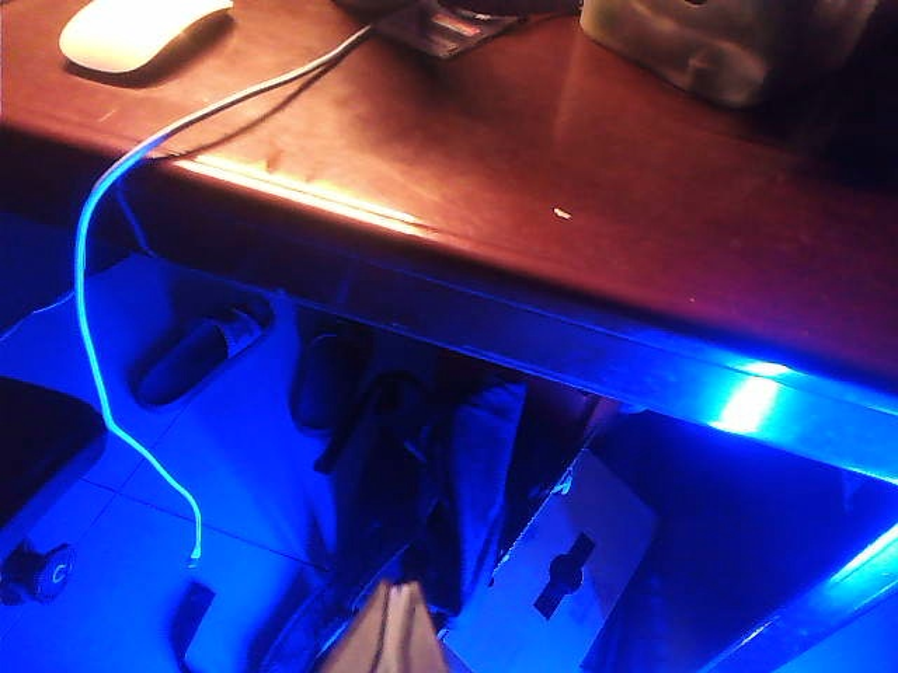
* **horizontal and vertical end effector correction for the mouse:** Left by 18.6 cm, up by 5.5 cm.
* **sensor-to-mouse distance:** 35.4 cm.
